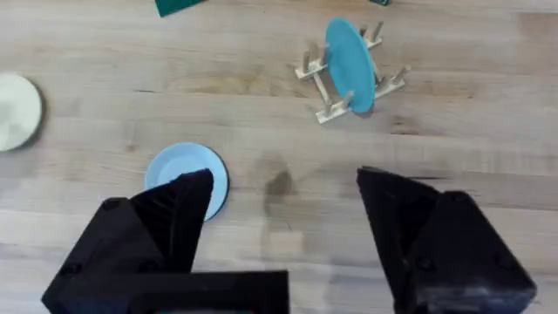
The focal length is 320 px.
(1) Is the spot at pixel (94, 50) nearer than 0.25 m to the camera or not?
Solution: no
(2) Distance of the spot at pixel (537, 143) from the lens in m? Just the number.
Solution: 0.427
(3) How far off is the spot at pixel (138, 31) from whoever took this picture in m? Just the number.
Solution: 0.471
